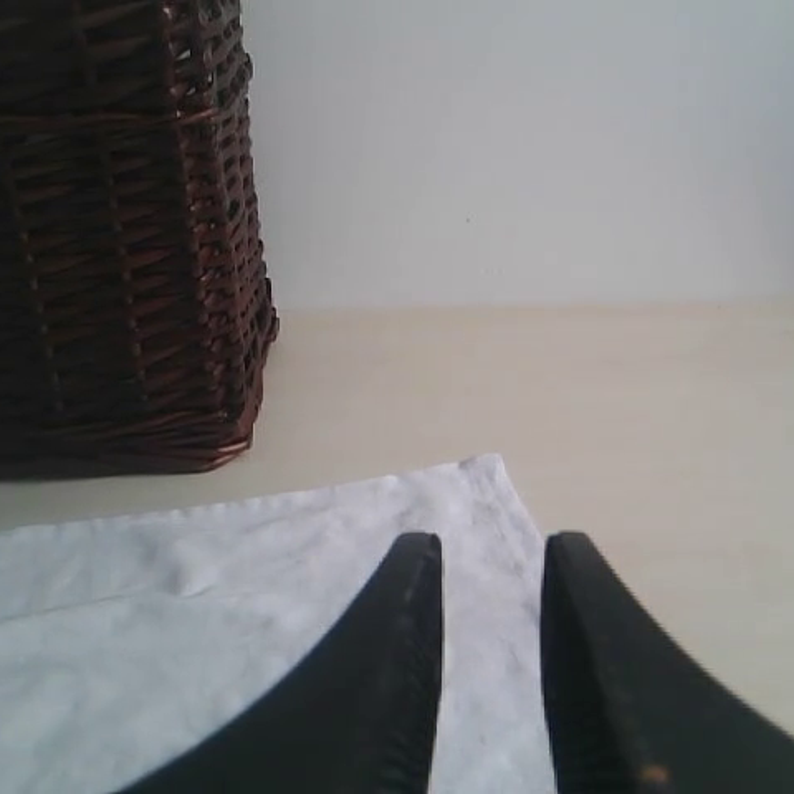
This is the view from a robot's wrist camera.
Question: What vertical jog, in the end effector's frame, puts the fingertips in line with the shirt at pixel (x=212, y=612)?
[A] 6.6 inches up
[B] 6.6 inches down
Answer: B

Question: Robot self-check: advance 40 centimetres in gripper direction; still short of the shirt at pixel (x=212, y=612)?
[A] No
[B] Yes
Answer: A

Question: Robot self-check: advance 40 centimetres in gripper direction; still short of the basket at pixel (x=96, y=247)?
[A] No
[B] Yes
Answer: A

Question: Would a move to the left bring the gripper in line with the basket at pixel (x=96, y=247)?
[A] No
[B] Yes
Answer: B

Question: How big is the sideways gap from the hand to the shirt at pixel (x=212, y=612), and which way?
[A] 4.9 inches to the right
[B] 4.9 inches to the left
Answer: B

